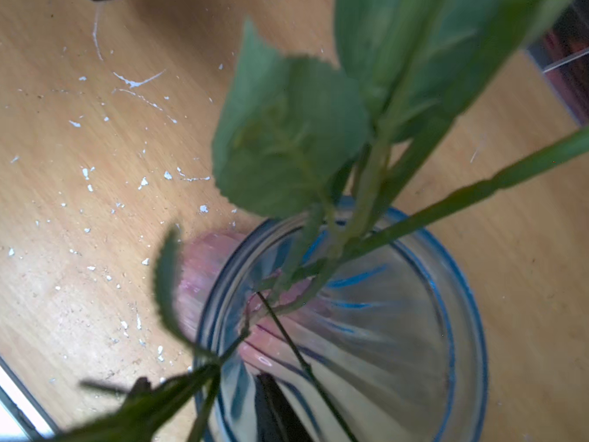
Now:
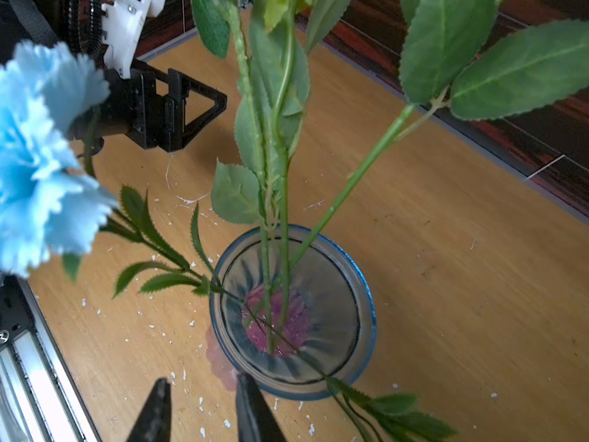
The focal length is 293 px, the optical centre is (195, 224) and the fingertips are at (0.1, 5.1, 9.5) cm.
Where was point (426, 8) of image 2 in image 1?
out of view
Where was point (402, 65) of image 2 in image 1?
out of view
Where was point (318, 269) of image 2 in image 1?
[380, 266]
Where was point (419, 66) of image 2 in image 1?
out of view
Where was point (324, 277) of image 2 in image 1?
[388, 281]
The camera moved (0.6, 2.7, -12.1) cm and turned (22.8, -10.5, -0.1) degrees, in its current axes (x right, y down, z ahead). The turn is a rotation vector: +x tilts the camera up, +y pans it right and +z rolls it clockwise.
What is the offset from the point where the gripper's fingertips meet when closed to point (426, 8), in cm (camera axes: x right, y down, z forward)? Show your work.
Same point in image 1: out of view, so can't triangulate
Depth ~ 11.9 cm
Right of the camera ~ 9.4 cm
Down from the camera ~ -8.2 cm
Offset = (right, down, depth) - fingertips = (9.4, -8.2, 11.9) - (0.1, 5.1, 9.5) = (9.3, -13.3, 2.4) cm
Between the fingers? no
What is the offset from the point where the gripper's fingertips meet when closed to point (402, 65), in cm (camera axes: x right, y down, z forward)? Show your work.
Same point in image 1: out of view, so can't triangulate
Depth ~ 13.4 cm
Right of the camera ~ 9.5 cm
Down from the camera ~ -6.8 cm
Offset = (right, down, depth) - fingertips = (9.5, -6.8, 13.4) - (0.1, 5.1, 9.5) = (9.4, -11.9, 3.9) cm
Between the fingers? no
